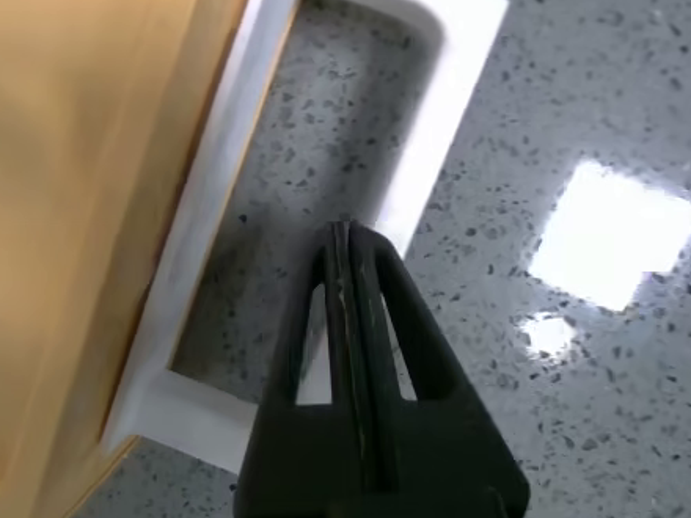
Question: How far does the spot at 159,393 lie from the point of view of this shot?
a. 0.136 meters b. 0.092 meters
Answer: a.

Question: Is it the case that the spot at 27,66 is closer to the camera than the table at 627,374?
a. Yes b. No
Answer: a.

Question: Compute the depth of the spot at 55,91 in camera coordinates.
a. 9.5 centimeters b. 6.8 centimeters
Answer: a.

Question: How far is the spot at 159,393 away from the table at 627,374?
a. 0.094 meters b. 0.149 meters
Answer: b.

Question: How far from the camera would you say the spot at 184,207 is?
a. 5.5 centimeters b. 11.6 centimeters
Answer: b.

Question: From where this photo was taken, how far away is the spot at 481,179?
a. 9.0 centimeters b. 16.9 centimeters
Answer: b.

